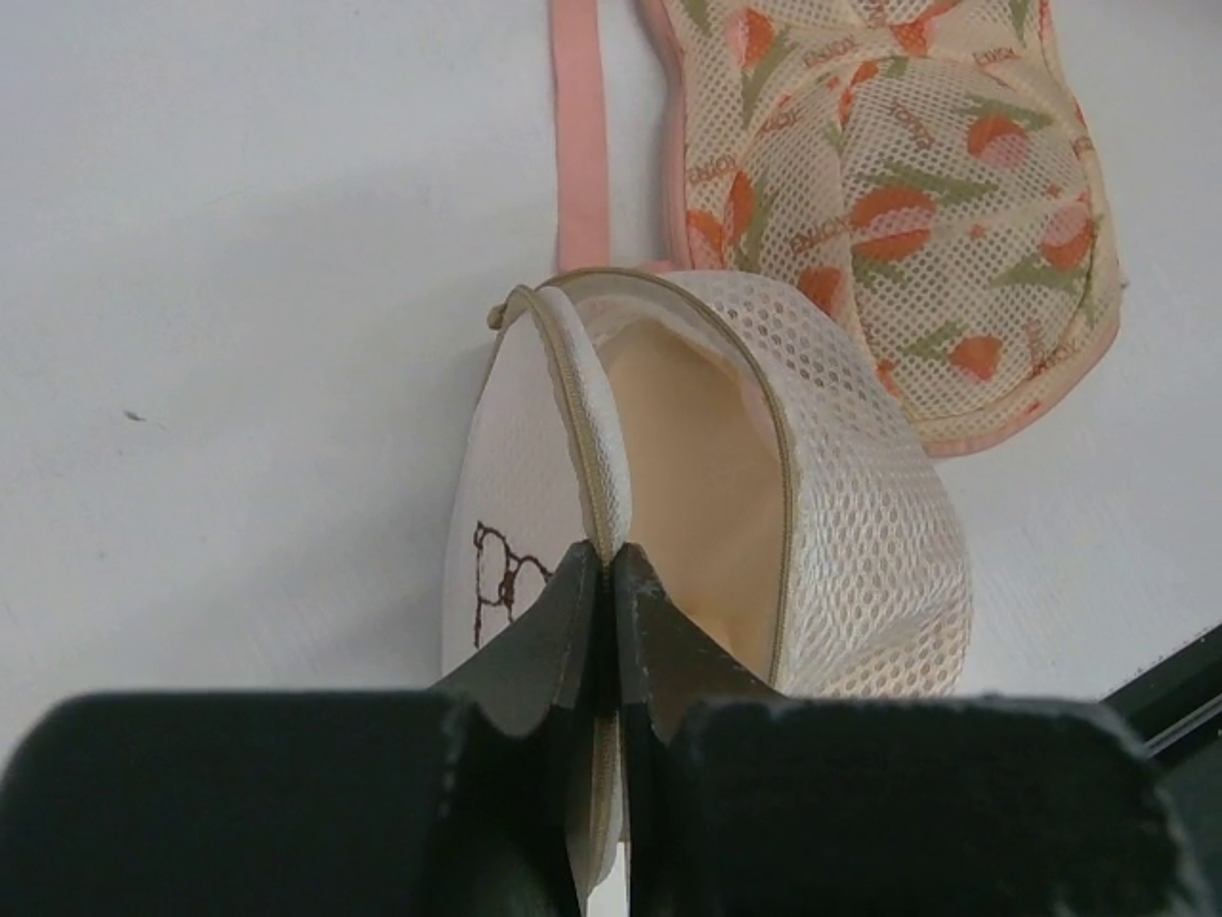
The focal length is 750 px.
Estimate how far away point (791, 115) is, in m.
0.28
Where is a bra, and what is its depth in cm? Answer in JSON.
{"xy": [888, 157], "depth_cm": 26.8}
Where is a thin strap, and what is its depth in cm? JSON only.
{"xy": [583, 170], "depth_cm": 30.3}
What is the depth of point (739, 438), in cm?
17.7
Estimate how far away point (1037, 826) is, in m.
0.03
